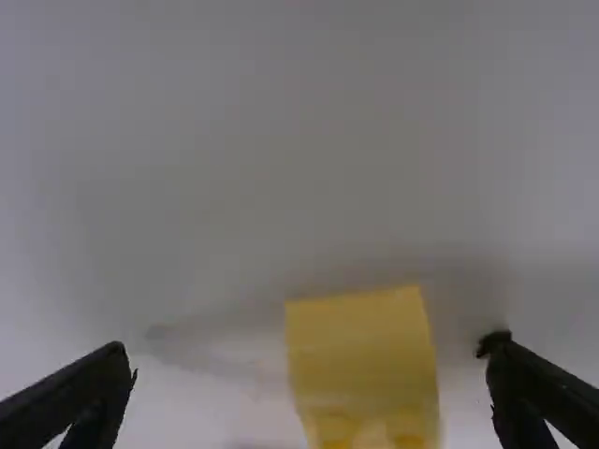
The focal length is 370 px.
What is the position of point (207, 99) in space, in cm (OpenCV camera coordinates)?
(-1.9, -2.4, 6.7)

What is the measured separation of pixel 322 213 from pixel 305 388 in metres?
0.039

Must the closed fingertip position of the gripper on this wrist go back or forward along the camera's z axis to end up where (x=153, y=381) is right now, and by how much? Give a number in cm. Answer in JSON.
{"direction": "forward", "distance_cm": 2.1}

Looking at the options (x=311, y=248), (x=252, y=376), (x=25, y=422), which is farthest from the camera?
(x=252, y=376)

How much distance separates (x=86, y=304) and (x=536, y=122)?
0.114m

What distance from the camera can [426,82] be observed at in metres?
0.064

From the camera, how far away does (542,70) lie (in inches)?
2.43

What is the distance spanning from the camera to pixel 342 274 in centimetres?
8.8

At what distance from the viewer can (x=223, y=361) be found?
10.8 cm

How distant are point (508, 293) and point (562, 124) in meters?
0.042

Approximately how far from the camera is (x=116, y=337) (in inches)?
4.14

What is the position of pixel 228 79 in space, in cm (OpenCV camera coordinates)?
(-1.4, -2.7, 6.5)

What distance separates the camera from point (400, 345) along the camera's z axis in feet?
0.260

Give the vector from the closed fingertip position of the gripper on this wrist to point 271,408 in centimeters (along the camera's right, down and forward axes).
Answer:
(-1.2, 2.5, 2.6)

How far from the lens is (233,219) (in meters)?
0.081

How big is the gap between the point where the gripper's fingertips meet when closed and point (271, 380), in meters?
0.024

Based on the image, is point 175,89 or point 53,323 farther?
point 53,323

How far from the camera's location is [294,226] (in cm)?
8.1

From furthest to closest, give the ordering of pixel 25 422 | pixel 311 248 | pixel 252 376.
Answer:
pixel 252 376
pixel 311 248
pixel 25 422

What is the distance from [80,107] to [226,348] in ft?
0.233

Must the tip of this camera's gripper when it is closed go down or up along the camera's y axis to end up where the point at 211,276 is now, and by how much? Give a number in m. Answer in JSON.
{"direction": "up", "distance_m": 0.022}

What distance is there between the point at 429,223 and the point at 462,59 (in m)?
0.033

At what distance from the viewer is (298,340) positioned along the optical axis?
0.082m

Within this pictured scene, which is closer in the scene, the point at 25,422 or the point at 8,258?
the point at 25,422

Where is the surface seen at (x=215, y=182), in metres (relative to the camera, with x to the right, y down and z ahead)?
(-0.019, -0.009, 0.077)

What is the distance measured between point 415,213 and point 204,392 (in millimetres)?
89

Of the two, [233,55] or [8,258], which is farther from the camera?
[8,258]
